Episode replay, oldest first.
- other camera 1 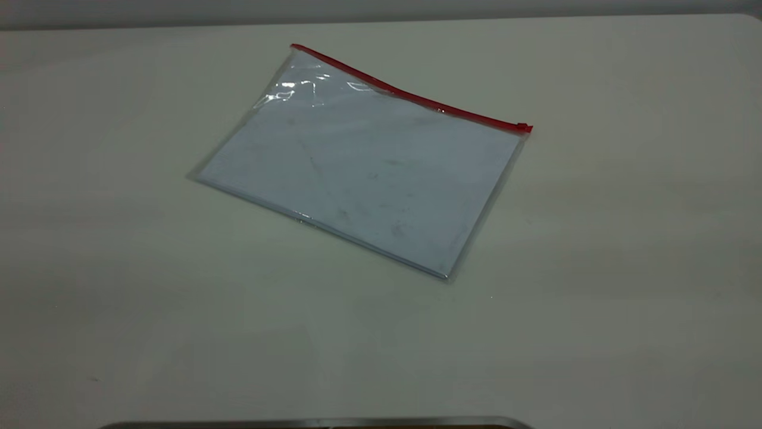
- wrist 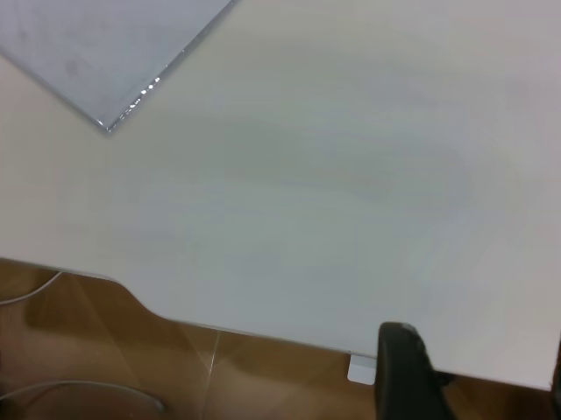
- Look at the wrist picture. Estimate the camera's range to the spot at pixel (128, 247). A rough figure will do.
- Around 460 mm.
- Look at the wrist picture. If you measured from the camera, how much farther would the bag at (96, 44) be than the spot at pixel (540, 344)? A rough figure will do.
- About 89 mm.
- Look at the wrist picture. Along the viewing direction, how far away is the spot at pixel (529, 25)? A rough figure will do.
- The camera is 524 mm from the spot at pixel (529, 25).
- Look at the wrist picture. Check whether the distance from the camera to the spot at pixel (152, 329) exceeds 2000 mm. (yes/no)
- no
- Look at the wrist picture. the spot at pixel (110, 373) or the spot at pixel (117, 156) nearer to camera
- It's the spot at pixel (117, 156).
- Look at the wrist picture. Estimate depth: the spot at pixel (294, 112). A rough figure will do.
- It's 496 mm away.
